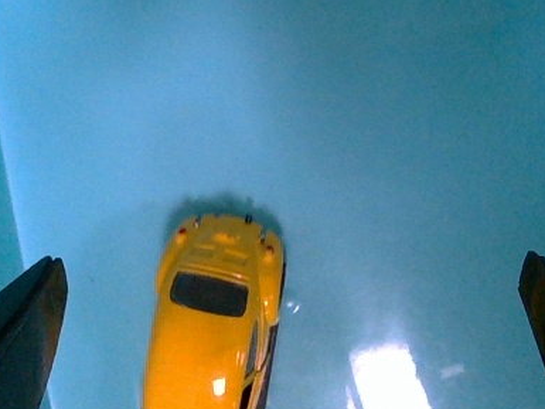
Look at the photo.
Is the toy at <208, 344> less than 0.2 m from the gripper's fingertips?
Yes.
